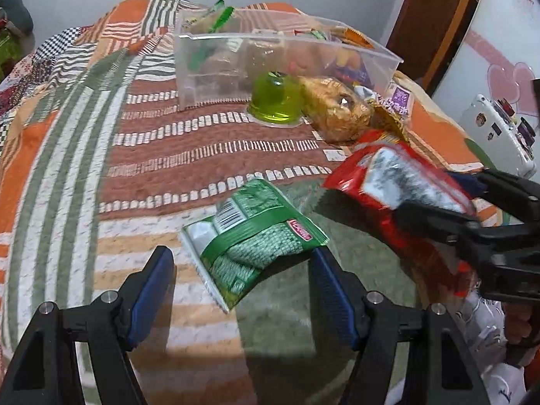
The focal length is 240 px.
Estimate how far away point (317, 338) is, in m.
0.099
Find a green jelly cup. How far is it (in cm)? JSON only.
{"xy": [276, 100], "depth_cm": 19.3}
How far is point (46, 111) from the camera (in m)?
0.246
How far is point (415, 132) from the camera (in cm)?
22.2
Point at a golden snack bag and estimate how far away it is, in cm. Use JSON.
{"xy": [340, 112], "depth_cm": 17.4}
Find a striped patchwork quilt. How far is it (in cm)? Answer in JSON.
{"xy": [69, 170], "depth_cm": 16.5}
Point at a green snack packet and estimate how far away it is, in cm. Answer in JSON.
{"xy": [251, 236], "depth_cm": 11.5}
